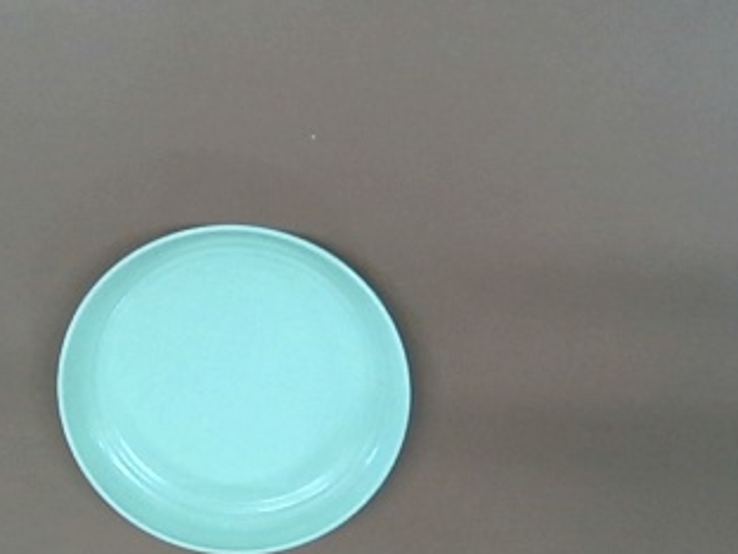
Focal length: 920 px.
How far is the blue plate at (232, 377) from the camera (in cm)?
51.8
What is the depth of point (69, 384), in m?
0.52
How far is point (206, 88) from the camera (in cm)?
49.4
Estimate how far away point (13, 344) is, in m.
0.54
